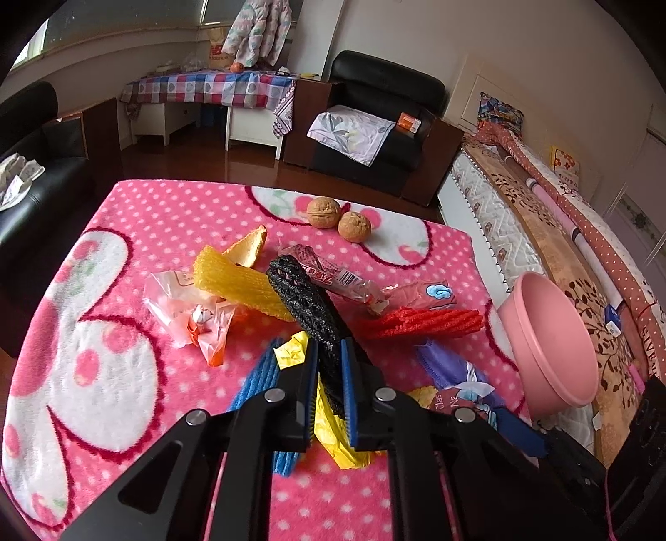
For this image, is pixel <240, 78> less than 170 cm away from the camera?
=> Yes
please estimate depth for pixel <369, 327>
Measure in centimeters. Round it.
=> 20 cm
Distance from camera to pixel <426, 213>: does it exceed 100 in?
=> No
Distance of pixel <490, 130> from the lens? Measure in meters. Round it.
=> 1.20 m
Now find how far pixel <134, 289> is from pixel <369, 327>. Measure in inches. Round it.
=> 8 in
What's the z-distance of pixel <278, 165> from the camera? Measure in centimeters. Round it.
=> 140 cm
